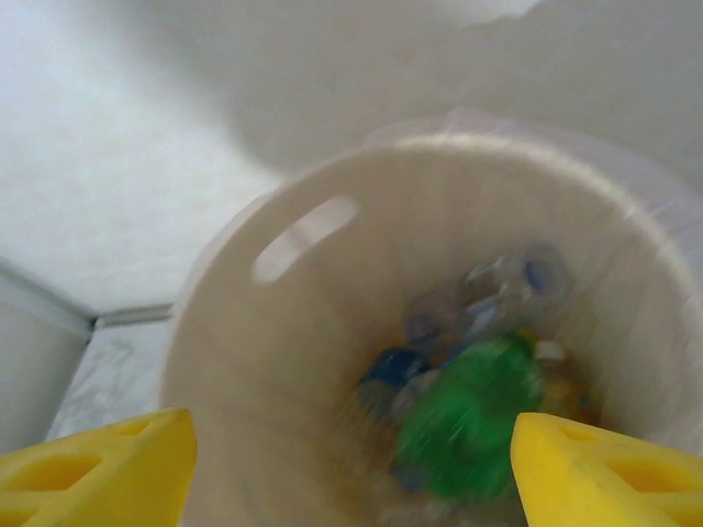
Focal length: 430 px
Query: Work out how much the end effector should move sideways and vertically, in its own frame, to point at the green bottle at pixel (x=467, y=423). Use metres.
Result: Right by 0.063 m, down by 0.107 m
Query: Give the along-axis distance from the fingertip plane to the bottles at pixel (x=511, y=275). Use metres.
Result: Approx. 0.175 m
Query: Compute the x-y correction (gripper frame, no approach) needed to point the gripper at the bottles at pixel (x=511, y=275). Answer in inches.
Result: Right by 3.8 in, down by 1.8 in
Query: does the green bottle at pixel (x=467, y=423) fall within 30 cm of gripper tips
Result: Yes
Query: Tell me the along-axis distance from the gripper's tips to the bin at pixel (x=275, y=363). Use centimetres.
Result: Approx. 19.6 cm
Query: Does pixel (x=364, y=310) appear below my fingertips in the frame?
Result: No
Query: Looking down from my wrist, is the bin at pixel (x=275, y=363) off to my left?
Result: Yes
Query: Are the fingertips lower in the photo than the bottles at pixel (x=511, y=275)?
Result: Yes
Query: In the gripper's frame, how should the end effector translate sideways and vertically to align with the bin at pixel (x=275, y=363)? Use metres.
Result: Left by 0.060 m, down by 0.131 m
